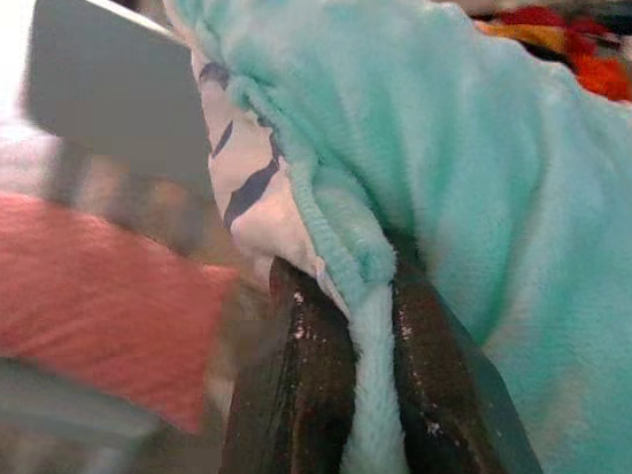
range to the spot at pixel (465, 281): 0.088 m
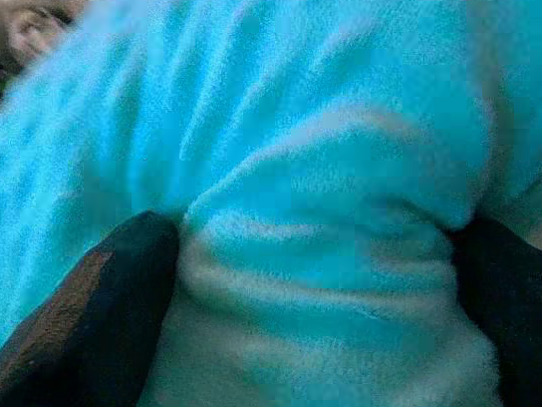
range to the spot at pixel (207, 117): 0.093 m
